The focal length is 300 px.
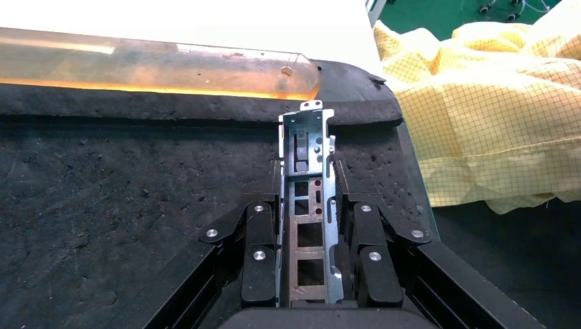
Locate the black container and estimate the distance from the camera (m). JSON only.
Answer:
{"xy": [123, 199], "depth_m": 0.167}

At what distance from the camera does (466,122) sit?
294 millimetres

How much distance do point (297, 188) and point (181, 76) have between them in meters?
0.120

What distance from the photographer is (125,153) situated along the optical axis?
179 mm

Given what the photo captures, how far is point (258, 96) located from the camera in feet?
0.716

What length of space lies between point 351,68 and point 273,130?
0.105 meters

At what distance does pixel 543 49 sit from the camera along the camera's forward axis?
34.8 centimetres

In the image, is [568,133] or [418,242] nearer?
[418,242]

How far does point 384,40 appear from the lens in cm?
37.2

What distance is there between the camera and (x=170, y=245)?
16.2cm

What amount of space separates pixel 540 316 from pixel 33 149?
442 millimetres

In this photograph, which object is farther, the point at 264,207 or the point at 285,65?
the point at 285,65

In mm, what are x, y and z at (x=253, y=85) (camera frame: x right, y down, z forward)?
(-29, -61, 220)

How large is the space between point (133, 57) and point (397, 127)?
0.204 metres

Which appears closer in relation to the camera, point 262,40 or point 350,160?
point 350,160

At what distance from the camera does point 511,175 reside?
29.0cm

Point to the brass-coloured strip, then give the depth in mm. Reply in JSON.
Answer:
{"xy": [157, 68], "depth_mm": 209}

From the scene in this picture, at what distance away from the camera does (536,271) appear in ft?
1.033

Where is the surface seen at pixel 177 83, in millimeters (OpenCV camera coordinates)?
(-80, -58, 206)
